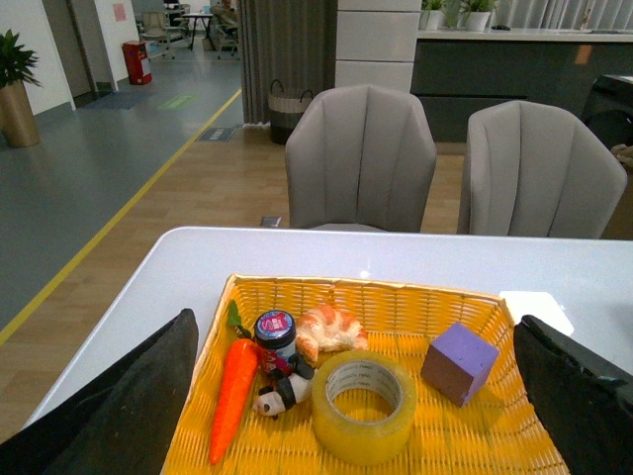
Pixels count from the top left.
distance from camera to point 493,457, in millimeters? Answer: 400 millimeters
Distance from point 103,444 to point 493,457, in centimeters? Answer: 44.2 centimeters
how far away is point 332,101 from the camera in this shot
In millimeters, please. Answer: 1034 millimeters
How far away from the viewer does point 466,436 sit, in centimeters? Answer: 42.0 centimeters
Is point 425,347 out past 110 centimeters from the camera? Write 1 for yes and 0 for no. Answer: 0
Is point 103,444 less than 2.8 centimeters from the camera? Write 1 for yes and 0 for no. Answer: 0
